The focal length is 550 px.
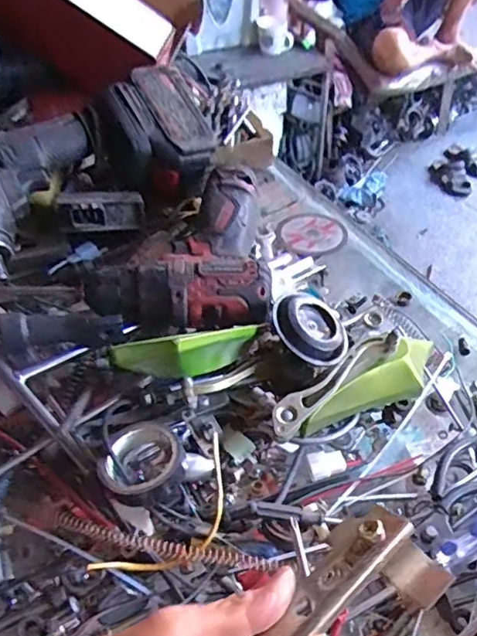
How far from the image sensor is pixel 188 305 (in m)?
0.448

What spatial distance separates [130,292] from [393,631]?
308 mm

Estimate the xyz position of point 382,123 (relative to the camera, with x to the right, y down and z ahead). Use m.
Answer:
(0.651, -0.824, 2.602)

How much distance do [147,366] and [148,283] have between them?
0.298 feet

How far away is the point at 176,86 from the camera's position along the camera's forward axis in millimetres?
648

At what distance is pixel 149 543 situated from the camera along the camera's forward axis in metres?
0.348

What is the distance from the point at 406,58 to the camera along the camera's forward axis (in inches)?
96.73

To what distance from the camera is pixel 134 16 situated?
0.895 m

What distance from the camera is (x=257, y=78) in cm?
220.7

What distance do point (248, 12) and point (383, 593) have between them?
219.8 centimetres

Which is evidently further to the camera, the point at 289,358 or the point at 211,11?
the point at 211,11

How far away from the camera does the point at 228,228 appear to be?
0.514 meters

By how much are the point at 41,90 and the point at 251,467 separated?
54.0cm

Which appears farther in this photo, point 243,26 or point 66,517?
point 243,26

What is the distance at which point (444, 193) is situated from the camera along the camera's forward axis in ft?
8.302

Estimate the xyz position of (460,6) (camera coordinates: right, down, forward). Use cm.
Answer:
(92.7, -123.6, 247.4)

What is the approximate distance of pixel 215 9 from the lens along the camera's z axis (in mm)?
2233

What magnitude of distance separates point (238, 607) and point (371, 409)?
24.8 centimetres

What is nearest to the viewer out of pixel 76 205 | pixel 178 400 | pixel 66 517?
pixel 66 517

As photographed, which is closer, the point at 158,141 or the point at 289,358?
the point at 289,358

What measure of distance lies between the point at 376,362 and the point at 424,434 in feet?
0.247

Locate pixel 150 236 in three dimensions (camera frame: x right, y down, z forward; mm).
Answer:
(-80, -70, 572)

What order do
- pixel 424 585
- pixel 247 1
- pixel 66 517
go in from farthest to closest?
pixel 247 1, pixel 66 517, pixel 424 585
